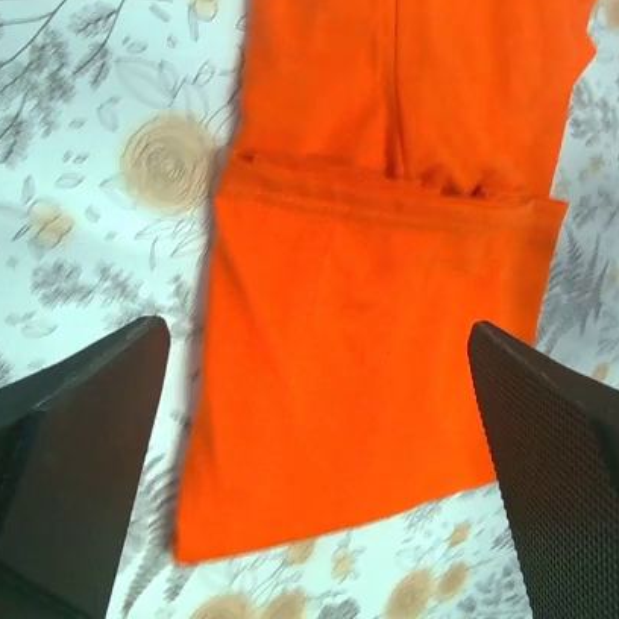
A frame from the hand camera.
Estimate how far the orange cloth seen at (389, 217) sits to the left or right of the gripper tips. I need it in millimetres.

34 mm to the right

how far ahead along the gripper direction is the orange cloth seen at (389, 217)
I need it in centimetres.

11.6 cm

